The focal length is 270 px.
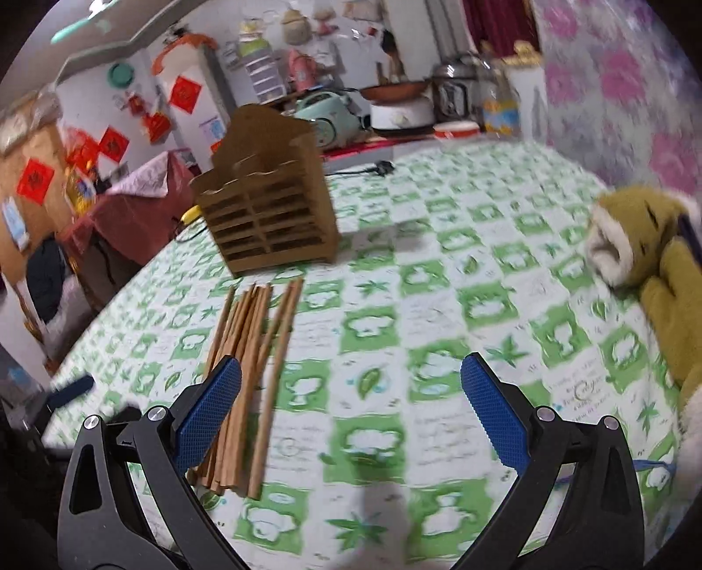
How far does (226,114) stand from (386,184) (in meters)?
2.376

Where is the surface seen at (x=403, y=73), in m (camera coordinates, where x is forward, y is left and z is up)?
(1.696, -0.429, 1.695)

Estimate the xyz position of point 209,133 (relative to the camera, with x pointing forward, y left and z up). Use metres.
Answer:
(2.009, 1.328, 1.382)

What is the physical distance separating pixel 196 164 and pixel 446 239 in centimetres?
295.2

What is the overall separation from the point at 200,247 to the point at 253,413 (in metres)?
0.401

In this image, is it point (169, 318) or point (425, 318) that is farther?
point (169, 318)

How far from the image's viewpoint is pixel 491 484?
9.2 centimetres

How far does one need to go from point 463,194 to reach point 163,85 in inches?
114.45

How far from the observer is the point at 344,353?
19.1 cm

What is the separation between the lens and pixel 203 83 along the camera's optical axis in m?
1.635

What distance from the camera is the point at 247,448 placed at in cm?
14.3

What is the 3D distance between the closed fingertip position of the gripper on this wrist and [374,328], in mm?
76

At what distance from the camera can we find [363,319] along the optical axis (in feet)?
0.698

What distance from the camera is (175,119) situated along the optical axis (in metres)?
2.072

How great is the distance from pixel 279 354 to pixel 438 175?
0.398 m

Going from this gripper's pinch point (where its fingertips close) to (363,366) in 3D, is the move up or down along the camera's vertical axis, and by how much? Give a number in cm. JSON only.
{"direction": "down", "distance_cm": 2.2}

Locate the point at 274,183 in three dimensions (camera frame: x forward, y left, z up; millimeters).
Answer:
(249, 76, 96)

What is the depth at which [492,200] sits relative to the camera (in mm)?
314

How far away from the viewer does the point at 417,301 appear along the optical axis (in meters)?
0.212

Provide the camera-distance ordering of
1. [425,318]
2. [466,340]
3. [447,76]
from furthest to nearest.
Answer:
[447,76] > [425,318] > [466,340]

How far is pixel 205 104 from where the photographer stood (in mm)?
1788

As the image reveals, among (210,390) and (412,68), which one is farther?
(412,68)

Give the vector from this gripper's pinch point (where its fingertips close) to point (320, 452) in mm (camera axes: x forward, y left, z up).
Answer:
(5, 19, -64)

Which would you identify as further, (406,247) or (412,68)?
(412,68)

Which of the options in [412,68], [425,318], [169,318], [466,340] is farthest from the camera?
[412,68]

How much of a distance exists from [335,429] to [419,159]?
0.539 metres

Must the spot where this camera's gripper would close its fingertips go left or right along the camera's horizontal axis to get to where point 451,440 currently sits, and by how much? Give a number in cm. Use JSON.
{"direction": "right", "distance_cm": 5.3}
